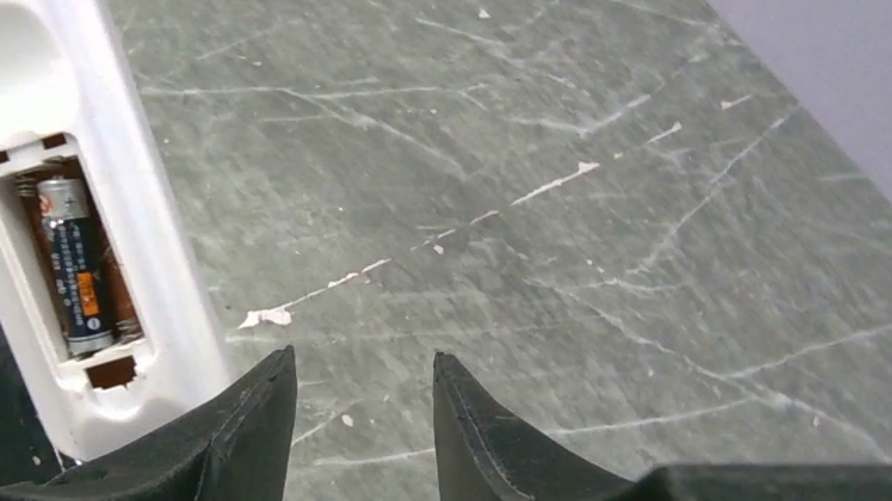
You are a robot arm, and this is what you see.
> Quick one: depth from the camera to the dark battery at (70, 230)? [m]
Roughly 0.143 meters
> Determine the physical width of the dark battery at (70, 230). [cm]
Roughly 1.0 centimeters
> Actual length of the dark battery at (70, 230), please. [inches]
Roughly 1.6 inches
